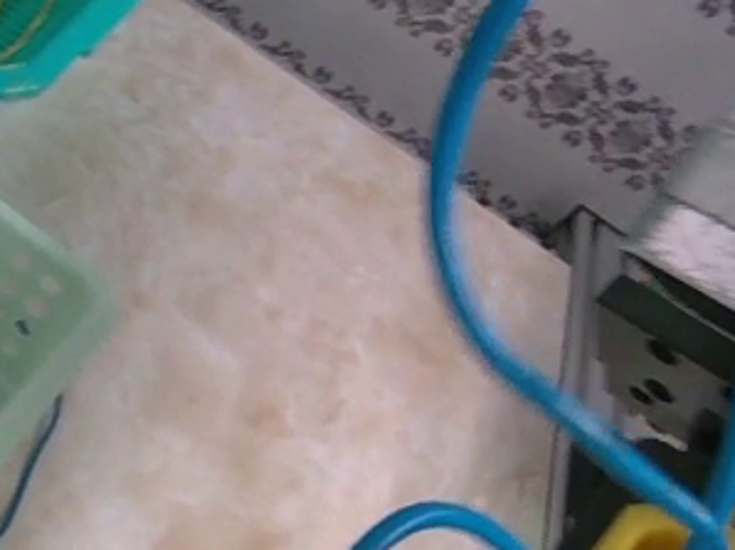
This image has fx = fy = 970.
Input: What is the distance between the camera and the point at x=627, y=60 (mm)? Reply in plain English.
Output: The camera depth at the point at x=627, y=60 is 692 mm.
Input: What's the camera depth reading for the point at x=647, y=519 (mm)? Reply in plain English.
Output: The range from the camera to the point at x=647, y=519 is 182 mm.
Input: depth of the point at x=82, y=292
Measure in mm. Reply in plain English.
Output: Relative to the camera, the point at x=82, y=292 sits at a depth of 363 mm.
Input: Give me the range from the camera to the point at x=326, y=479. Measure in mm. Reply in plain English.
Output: In this image, the depth of the point at x=326, y=479 is roughly 480 mm.
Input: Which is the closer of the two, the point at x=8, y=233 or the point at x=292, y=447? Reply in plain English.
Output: Comparing how far the point at x=8, y=233 and the point at x=292, y=447 are from the camera, the nearer is the point at x=8, y=233.
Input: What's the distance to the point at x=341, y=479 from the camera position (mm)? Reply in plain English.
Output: The distance between the camera and the point at x=341, y=479 comes out to 486 mm.
